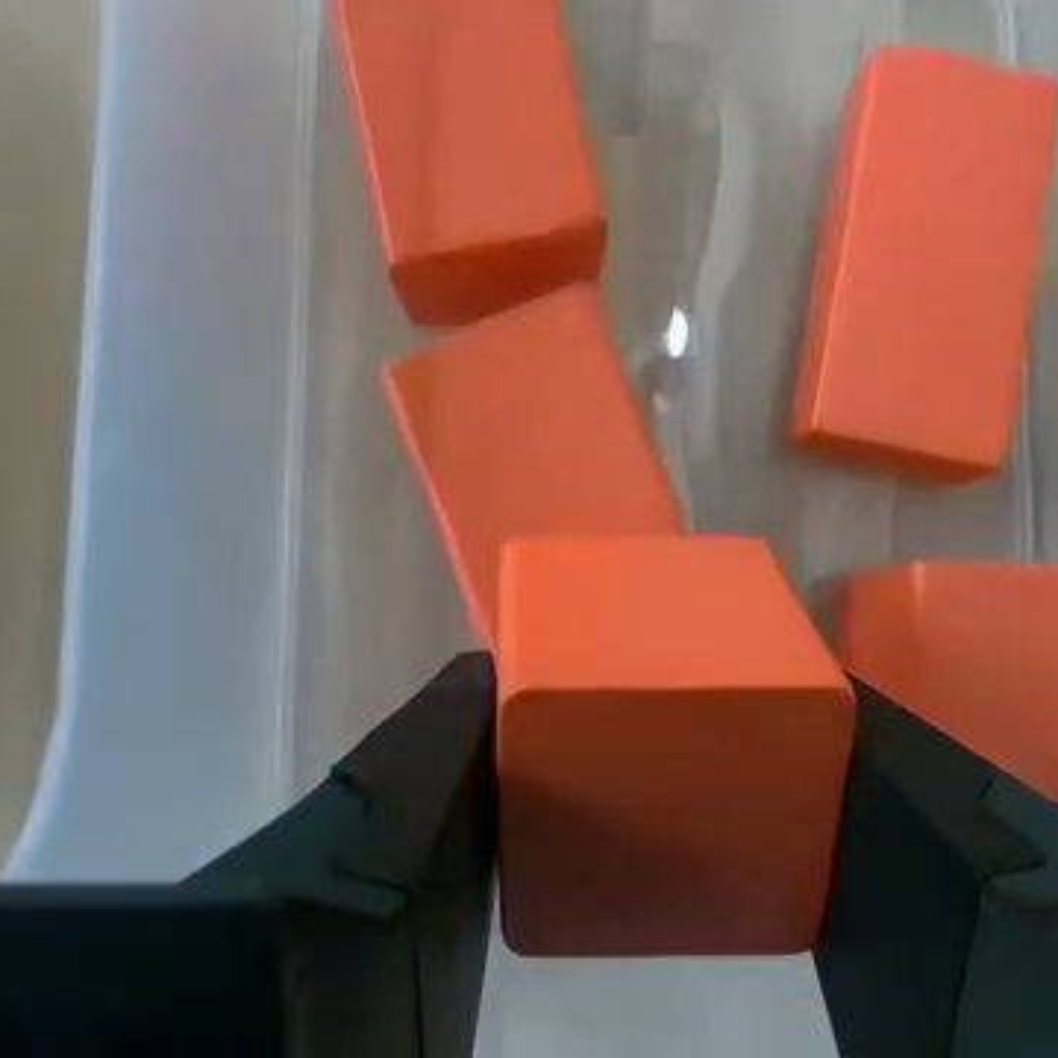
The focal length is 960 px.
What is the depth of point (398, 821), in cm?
6.7
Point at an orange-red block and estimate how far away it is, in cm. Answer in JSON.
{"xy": [671, 662], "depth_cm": 8.2}
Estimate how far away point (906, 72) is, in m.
0.139
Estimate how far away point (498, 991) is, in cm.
14.5
